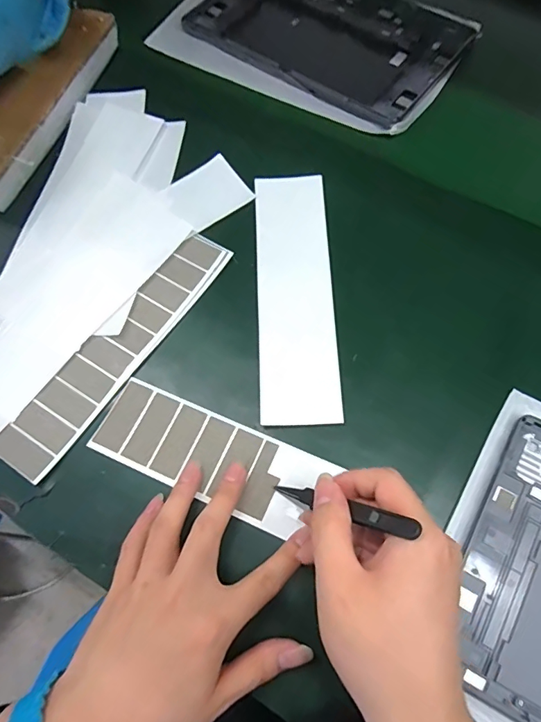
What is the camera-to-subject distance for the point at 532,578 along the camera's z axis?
0.26 m

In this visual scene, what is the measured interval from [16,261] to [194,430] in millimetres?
213

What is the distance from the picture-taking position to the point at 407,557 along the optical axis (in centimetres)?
20.0

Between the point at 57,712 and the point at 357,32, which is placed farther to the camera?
the point at 357,32

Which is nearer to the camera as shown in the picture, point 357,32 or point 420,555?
point 420,555

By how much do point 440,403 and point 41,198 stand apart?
0.37 meters

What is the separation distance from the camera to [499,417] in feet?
0.98

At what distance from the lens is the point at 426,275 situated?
0.35 metres

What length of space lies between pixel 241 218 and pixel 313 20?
27.1 centimetres

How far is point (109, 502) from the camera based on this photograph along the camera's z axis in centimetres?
30.4

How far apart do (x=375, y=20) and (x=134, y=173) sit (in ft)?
1.01

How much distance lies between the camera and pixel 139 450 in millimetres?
315

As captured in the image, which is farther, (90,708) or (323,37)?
(323,37)

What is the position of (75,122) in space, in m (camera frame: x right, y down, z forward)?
(-0.178, -0.218, 0.442)

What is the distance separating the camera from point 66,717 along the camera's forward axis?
213 millimetres

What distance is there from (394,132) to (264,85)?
0.13 m

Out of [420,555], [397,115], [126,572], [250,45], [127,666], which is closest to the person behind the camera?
[420,555]

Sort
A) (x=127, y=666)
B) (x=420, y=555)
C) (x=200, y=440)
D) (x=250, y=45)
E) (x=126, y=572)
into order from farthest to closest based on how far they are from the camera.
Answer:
1. (x=250, y=45)
2. (x=200, y=440)
3. (x=126, y=572)
4. (x=127, y=666)
5. (x=420, y=555)

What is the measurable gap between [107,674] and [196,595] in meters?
0.05

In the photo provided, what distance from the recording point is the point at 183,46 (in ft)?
1.56

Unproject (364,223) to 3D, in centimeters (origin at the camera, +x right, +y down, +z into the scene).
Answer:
(7.7, -11.0, 37.2)

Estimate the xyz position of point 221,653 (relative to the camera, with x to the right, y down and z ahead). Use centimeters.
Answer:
(-2.6, 15.7, 23.8)

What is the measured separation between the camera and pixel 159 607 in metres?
0.24
